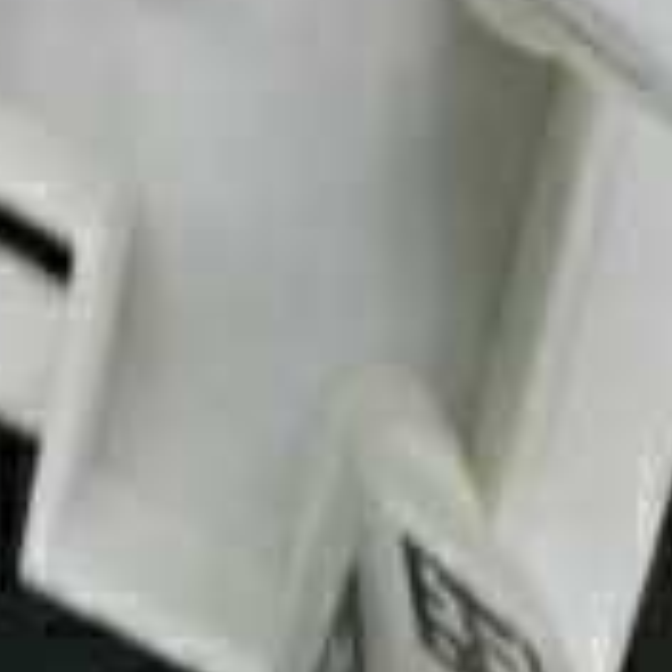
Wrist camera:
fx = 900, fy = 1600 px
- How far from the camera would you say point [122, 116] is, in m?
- Roughly 0.157 metres.
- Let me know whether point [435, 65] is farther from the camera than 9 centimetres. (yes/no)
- Yes.
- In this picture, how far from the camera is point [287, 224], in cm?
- 16.0 centimetres or so.
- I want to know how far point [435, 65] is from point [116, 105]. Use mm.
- Around 54 millimetres.
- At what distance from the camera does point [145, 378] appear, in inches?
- 6.4 inches, roughly.
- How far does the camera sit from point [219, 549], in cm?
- The camera is 16.4 centimetres from point [219, 549].
